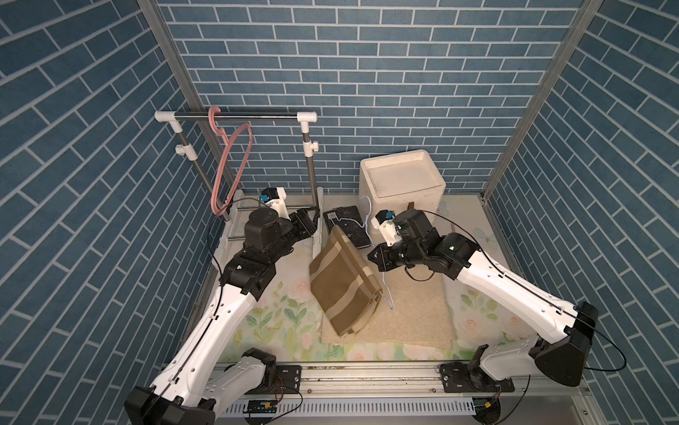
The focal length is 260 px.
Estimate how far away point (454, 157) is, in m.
1.111
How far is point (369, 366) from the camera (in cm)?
78.5
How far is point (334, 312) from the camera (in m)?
0.838
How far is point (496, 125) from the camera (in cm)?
100.2
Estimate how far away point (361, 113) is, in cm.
96.4
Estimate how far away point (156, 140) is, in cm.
74.6
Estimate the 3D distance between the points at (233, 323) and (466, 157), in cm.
105.4
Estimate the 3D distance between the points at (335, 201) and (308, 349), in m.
0.602
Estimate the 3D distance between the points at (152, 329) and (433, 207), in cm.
96.4
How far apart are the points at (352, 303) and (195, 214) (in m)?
0.640
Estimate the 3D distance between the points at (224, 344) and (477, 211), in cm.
111.6
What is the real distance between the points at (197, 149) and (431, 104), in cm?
87.5
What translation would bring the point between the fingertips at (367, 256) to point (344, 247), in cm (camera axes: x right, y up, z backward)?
-6.9, 1.4, -11.4
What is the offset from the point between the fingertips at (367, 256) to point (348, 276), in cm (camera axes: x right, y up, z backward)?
-5.7, -7.9, -10.1
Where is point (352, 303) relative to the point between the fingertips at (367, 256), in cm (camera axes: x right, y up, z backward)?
-4.5, -15.9, -8.8
